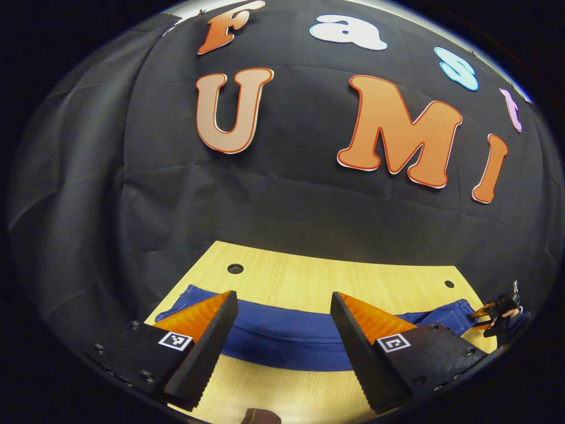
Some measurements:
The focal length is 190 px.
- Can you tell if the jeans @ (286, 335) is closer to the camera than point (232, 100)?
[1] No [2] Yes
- 2
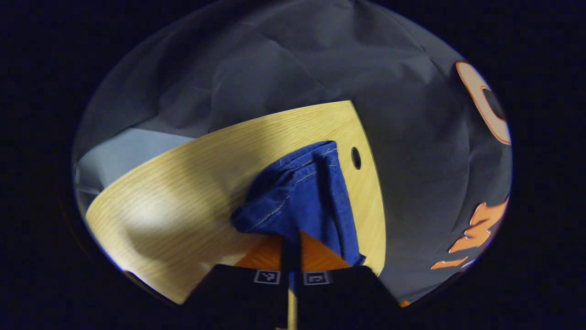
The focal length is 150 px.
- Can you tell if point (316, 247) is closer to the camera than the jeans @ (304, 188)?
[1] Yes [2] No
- 1
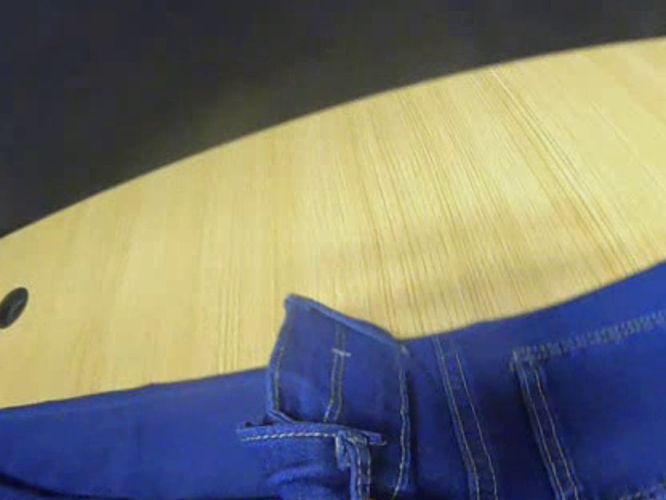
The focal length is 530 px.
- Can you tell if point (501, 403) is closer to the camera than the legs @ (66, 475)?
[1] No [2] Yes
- 2
